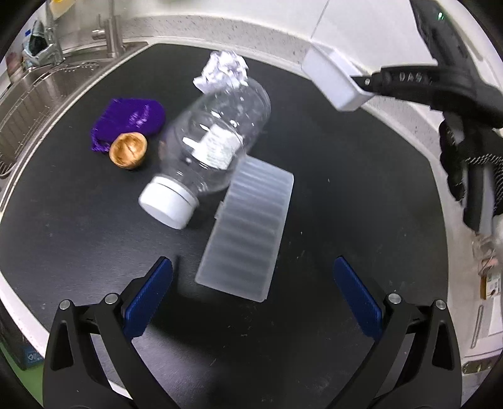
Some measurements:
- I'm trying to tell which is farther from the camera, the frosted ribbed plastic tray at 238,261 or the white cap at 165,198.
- The frosted ribbed plastic tray
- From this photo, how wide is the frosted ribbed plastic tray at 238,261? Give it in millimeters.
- 52 mm
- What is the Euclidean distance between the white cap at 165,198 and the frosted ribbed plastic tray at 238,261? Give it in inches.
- 2.7 in
